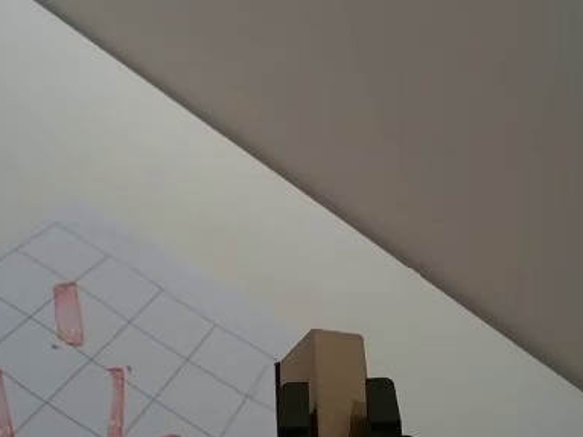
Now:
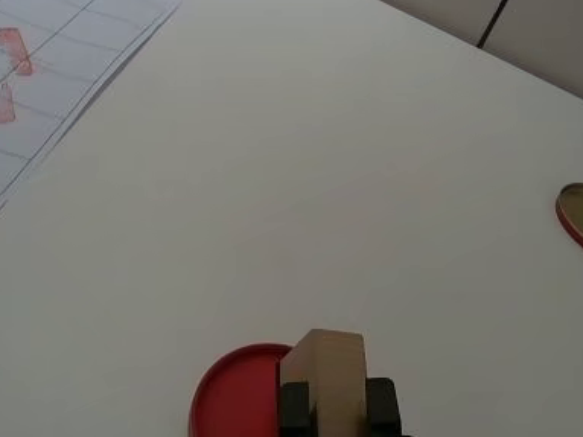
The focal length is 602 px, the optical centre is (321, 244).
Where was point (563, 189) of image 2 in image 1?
out of view
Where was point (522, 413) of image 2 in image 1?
out of view
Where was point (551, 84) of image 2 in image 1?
out of view
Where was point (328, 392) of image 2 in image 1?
moved
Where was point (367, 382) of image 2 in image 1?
on the gripper
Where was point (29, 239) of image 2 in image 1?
out of view
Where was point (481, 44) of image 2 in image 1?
out of view
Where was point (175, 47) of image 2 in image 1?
out of view
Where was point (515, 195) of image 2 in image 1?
out of view
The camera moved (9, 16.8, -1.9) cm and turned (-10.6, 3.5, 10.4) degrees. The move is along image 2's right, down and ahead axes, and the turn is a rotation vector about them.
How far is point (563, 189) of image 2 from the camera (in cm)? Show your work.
In image 1: out of view, so can't triangulate
Estimated depth ≈ 37.2 cm
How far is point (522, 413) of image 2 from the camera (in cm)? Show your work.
In image 1: out of view, so can't triangulate
Estimated depth ≈ 26.3 cm
